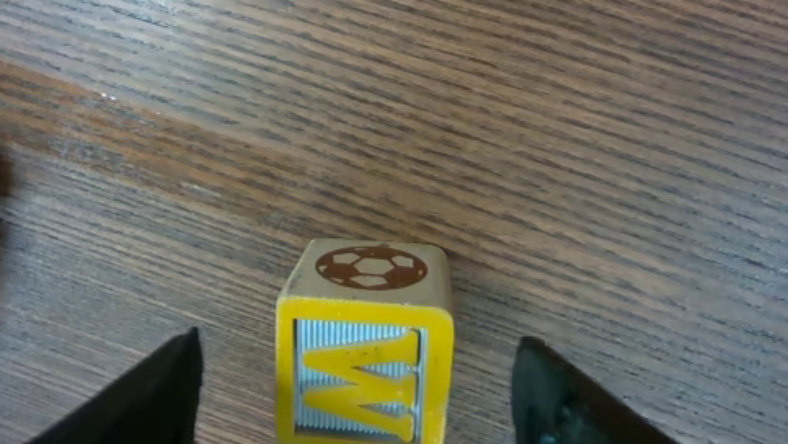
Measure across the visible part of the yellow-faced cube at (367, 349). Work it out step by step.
Physical span ≈ 2.8 cm
Edges: (276, 345), (452, 354)
Apparent span = sqrt((452 - 276)^2 + (354 - 345)^2) = 176 px
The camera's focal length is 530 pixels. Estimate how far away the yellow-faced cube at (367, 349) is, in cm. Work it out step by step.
Depth = focal length * physical span / apparent span = 530 * 2.8 / 176 = 8.4 cm
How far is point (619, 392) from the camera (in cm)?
11.5
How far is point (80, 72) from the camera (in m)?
0.116
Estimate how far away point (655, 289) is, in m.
0.110
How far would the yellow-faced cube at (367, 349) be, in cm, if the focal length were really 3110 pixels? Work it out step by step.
Depth = focal length * physical span / apparent span = 3110 * 2.8 / 176 = 49.5 cm
